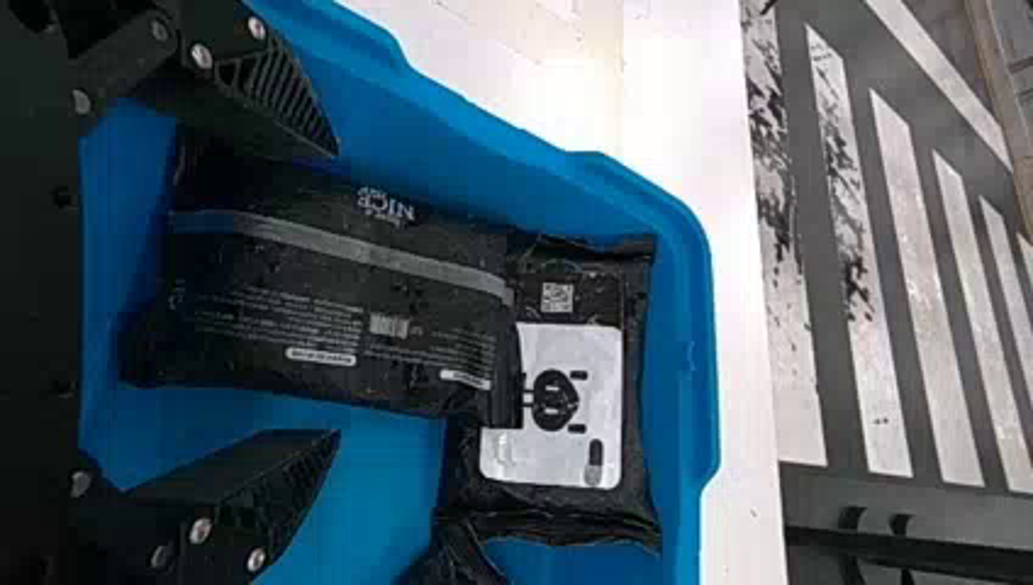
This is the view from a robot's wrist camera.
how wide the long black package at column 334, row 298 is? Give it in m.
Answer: 0.079m
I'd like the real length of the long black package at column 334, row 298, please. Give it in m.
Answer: 0.129m
